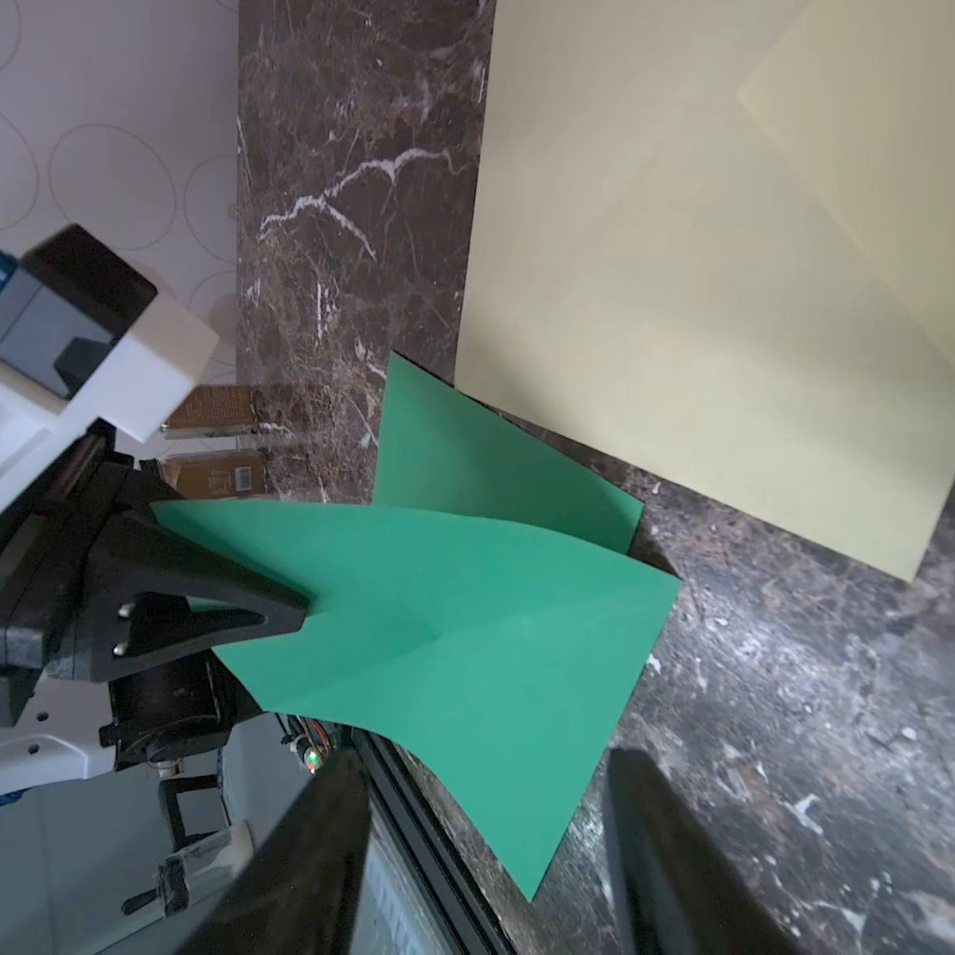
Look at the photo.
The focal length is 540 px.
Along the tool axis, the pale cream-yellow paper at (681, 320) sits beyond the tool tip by 11.4 cm.
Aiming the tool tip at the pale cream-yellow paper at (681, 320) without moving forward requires 6.3 cm to the right and 5.2 cm up.
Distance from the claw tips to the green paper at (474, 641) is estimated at 16.2 cm.
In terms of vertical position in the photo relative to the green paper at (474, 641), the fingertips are further down.
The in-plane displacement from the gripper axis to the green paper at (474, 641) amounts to 0.5 cm to the left and 9.3 cm down.
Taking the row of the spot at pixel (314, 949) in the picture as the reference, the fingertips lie above it.
